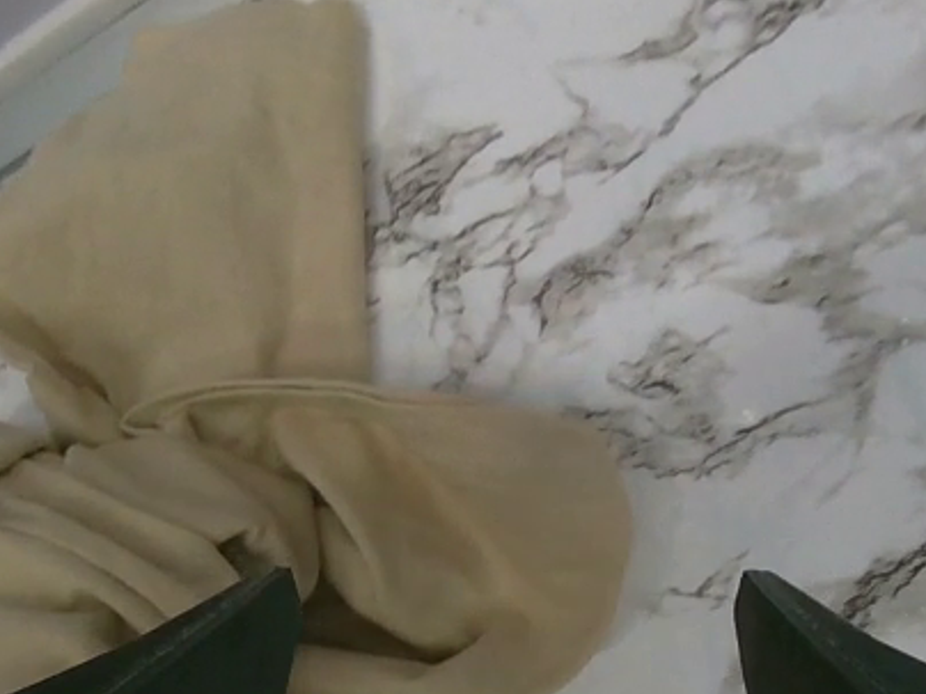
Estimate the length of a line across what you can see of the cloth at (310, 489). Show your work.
Actual size ~ 19.7 cm
Opposite edges: (5, 352), (607, 622)
Size in pixels = sqrt((607 - 5)**2 + (622 - 352)**2) = 660 px
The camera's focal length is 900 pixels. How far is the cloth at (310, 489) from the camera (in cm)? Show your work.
Depth = focal length * actual size / size in pixels = 900 * 19.7 / 660 = 26.9 cm
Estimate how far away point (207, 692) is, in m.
0.112
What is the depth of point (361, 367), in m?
0.276
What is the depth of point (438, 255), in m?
0.273
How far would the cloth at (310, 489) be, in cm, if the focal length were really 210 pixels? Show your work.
Depth = focal length * actual size / size in pixels = 210 * 19.7 / 660 = 6.3 cm
